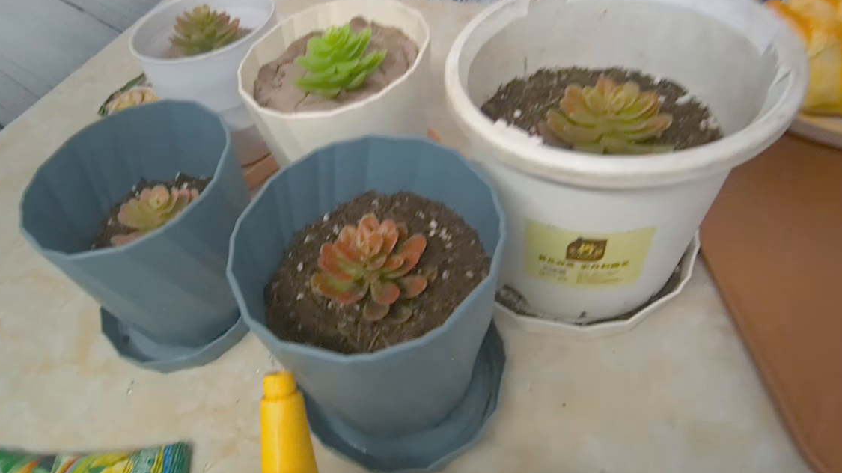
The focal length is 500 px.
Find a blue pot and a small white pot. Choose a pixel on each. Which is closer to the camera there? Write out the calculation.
Blue pot: at (159, 280), depth: about 29.9 cm
Small white pot: at (608, 217), depth: about 24.6 cm
Compare the depths: 24.6 < 29.9
Answer: small white pot
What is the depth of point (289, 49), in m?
0.387
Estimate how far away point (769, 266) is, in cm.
31.8
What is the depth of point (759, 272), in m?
0.316
